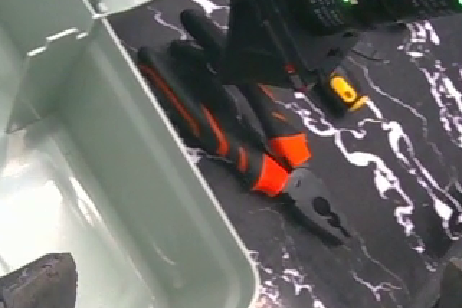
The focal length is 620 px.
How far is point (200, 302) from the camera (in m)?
0.339
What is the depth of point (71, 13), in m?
0.319
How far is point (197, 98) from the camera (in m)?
0.422
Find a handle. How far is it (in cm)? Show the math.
Location: (265, 177)
Edge pixels: (137, 58), (279, 193)
Size in pixels = √((279 - 137)² + (193 - 58)²) = 196 px
Physical size ≈ 13.5 cm
Distance = focal length · physical size / size in pixels = 620 · 13.5 / 196 = 42.7 cm
